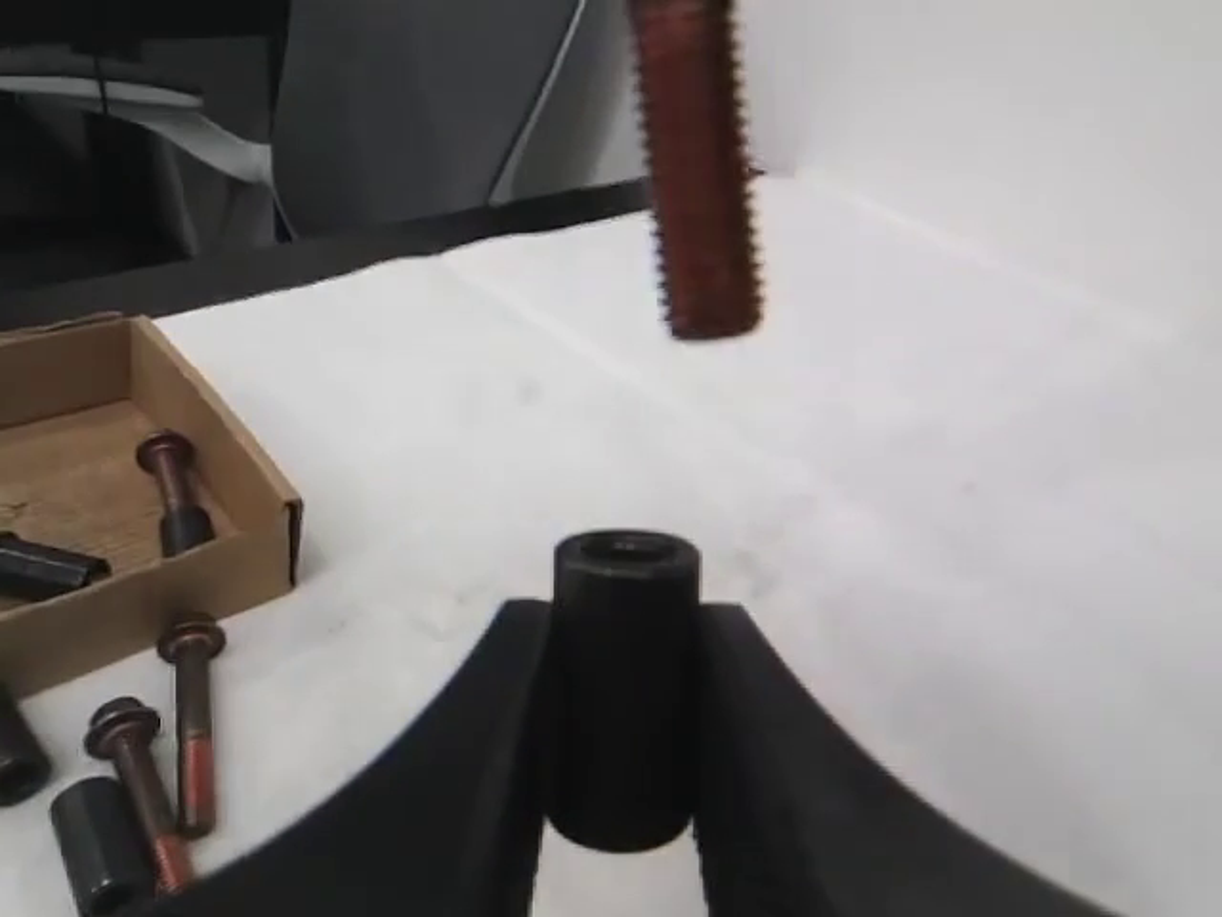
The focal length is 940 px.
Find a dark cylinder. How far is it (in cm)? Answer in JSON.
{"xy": [42, 566], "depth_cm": 31.7}
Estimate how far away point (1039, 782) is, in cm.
32.2
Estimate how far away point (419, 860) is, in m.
0.06
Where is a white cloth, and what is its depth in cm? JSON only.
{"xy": [955, 497], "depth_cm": 46.0}
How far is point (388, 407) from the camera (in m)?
0.46
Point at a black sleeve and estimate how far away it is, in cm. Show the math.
Location: (625, 717)
Edges: (621, 530), (621, 853)
Size in the image = 853 - 530 = 323 px
True size ~ 3.6 cm
Depth = focal length * true size / size in the image = 940 * 3.6 / 323 = 10.5 cm
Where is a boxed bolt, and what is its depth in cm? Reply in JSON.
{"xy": [168, 480], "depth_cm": 36.7}
